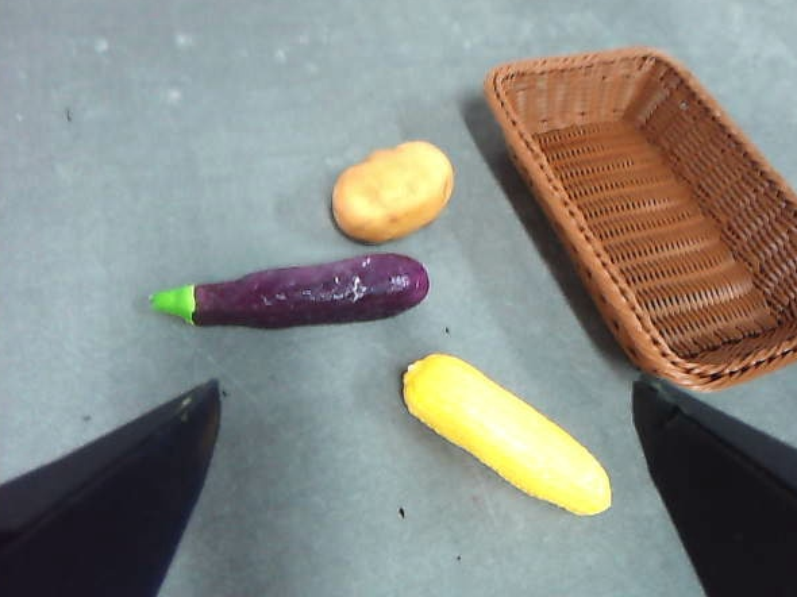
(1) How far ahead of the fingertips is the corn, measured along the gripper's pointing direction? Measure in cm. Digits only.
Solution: 17.4
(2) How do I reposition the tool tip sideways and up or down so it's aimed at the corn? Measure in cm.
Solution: right by 4.4, down by 13.2
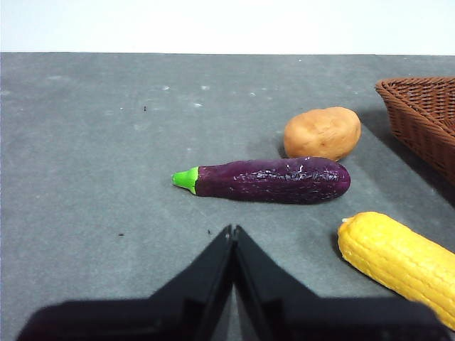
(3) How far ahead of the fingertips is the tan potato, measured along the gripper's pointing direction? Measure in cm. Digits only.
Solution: 21.5
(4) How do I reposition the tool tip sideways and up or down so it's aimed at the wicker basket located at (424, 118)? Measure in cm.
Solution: right by 20.3, up by 0.3
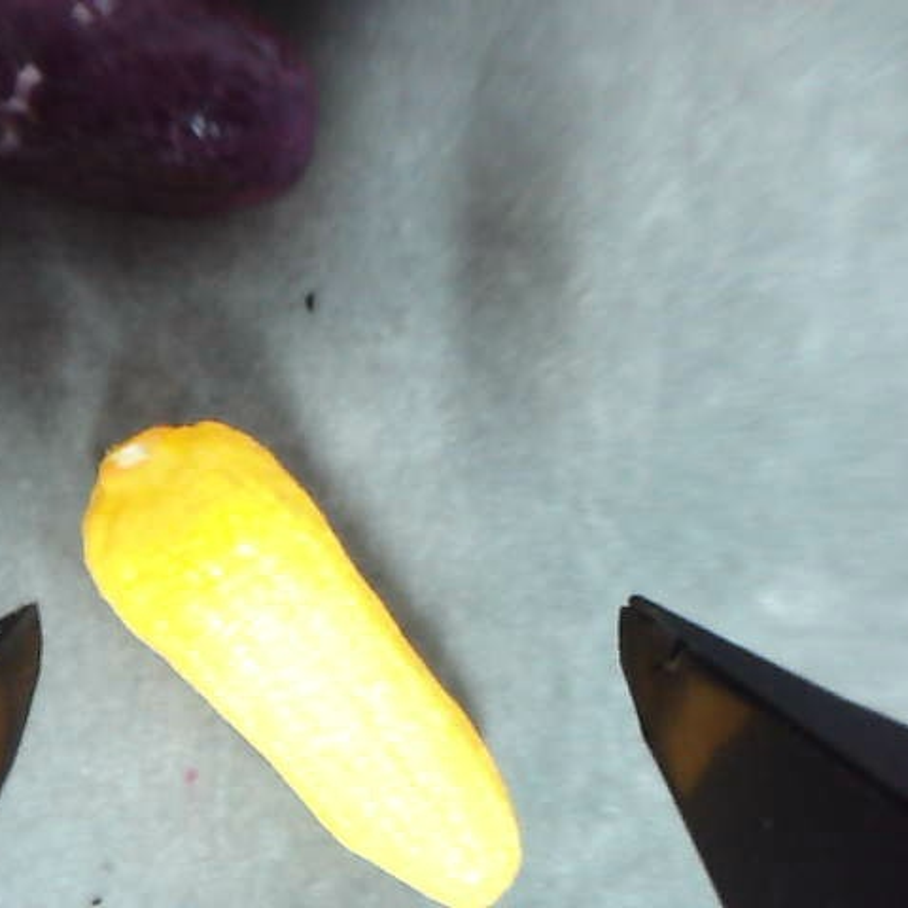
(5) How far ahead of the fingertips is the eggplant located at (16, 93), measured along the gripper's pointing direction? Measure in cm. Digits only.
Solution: 3.5
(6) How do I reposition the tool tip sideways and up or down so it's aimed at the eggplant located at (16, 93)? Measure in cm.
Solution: left by 5.1, up by 7.8
